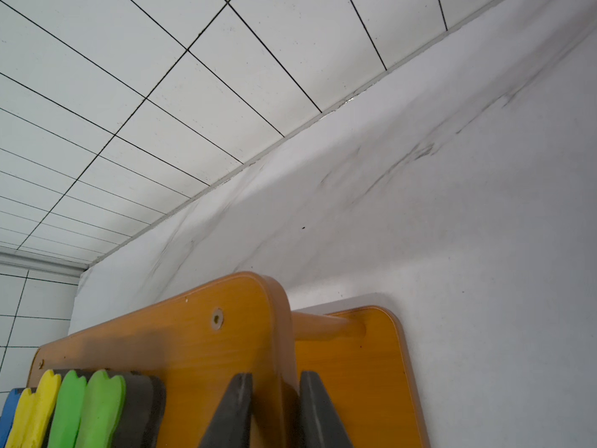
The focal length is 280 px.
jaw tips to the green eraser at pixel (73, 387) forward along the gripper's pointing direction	3.5 cm
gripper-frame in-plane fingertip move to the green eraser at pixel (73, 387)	left: 10.8 cm, down: 5.0 cm
